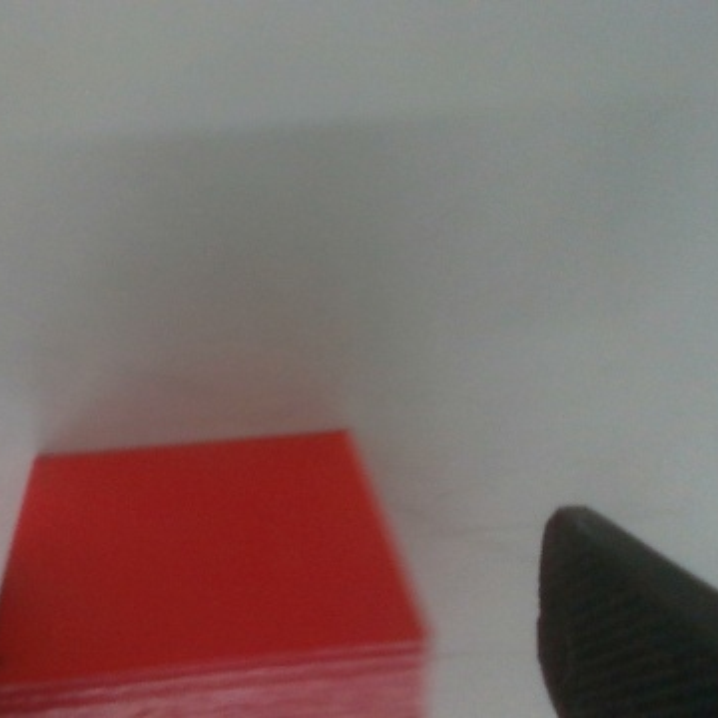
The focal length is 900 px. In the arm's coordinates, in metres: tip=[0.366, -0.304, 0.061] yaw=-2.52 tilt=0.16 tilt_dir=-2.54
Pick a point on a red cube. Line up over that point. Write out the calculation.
Red cube: at (202, 599)
Spot straight below the gripper: (274, 594)
Error right in the image ≈ -0.010 m
Error up in the image ≈ 0.005 m
Image right, in the arm's axes = (cos(yaw), sin(yaw)) = (cos(-2.52), sin(-2.52)) = (-0.813, -0.582)
Image up, in the arm's axes = (-sin(yaw), cos(yaw)) = (0.582, -0.813)
Move = error right × image right + error up × image up = -0.010 × (-0.813, -0.582) + 0.005 × (0.582, -0.813) = (0.011, 0.002) m
Goal = tip + move = (0.366, -0.304) + (0.011, 0.002) = (0.377, -0.302) m
Length of the move = √(0.011² + 0.002²) = 0.011 m
Lined up already (within 0.02 m)? 0.011 < 0.02, so yes
